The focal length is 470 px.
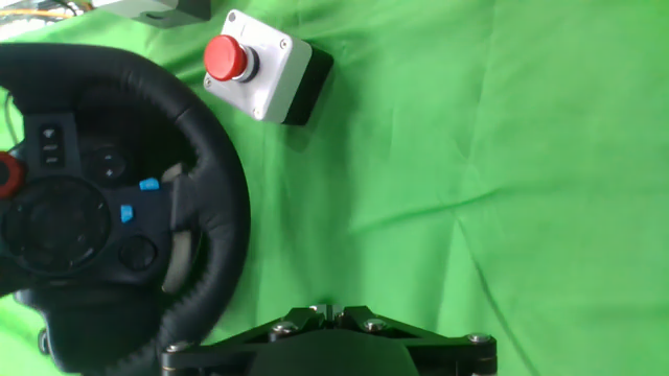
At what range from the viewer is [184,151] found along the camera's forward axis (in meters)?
0.46

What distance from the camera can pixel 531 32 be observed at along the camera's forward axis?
1.111 feet

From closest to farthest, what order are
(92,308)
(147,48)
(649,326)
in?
(649,326)
(92,308)
(147,48)

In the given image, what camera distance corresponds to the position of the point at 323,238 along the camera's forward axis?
0.42 m

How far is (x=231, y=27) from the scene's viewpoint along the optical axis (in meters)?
0.39

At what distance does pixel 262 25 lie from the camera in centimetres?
36.9

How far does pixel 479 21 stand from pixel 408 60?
60 mm

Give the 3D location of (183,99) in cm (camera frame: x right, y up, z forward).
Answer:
(-11.6, 6.3, 35.7)

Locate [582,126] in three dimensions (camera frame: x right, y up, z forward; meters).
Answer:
(0.168, 0.039, 0.325)

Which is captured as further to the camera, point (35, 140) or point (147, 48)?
point (147, 48)

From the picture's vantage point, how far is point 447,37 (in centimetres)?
36.6

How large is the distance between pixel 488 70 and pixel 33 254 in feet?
1.16

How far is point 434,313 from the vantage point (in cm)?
37.6

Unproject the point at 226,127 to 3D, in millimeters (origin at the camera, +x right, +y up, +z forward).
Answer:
(-111, 55, 470)

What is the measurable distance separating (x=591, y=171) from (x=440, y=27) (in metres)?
0.15

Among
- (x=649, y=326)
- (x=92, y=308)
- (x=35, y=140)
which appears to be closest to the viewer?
(x=649, y=326)

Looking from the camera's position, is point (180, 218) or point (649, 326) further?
point (180, 218)

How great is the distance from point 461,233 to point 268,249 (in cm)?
18.5

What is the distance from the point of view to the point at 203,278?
364 millimetres

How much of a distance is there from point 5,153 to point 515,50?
0.37m

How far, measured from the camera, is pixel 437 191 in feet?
1.22

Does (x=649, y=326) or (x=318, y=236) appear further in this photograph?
(x=318, y=236)

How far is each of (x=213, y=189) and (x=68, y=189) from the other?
102 millimetres
